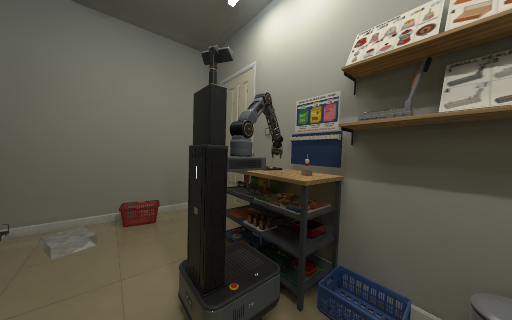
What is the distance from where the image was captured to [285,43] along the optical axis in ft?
5.925

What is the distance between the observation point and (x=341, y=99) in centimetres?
137.2

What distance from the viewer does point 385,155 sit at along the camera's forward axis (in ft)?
3.786

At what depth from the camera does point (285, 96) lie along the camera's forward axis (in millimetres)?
1806

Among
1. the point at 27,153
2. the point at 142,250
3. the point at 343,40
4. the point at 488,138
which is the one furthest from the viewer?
the point at 27,153

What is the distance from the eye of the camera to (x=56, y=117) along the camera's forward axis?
79.02 inches

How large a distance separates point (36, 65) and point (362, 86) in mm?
3159

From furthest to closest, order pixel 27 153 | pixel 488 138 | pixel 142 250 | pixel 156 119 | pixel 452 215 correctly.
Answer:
1. pixel 156 119
2. pixel 27 153
3. pixel 142 250
4. pixel 452 215
5. pixel 488 138

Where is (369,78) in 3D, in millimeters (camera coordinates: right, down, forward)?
(771, -554, 1225)

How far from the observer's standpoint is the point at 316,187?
5.044 feet

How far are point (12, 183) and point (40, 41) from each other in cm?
150.9

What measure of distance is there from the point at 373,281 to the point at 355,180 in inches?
25.10

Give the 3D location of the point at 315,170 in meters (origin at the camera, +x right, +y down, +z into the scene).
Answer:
(0.510, 0.090, 1.545)

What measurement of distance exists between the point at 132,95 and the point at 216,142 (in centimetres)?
227.0

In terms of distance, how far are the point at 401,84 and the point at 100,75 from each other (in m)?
3.072

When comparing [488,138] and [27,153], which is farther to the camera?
[27,153]

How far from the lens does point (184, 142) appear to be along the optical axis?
2896 mm

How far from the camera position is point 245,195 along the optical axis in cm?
157.0

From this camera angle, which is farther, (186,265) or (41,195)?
(41,195)

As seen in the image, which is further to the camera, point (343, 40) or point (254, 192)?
point (254, 192)

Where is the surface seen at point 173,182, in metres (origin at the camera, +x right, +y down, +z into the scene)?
(-1.292, 0.352, 2.822)

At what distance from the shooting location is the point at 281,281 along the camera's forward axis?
3.957 ft

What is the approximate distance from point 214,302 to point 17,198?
250.9cm
